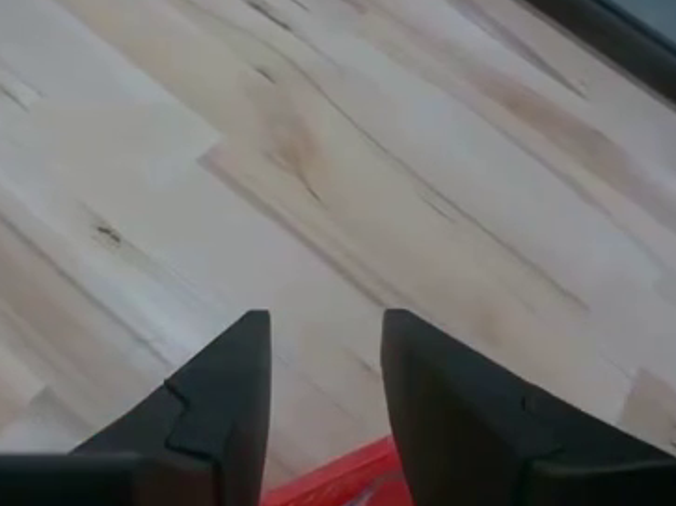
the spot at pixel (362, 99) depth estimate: 31.7 centimetres
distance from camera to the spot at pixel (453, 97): 33.8 centimetres
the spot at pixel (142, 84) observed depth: 27.8 centimetres
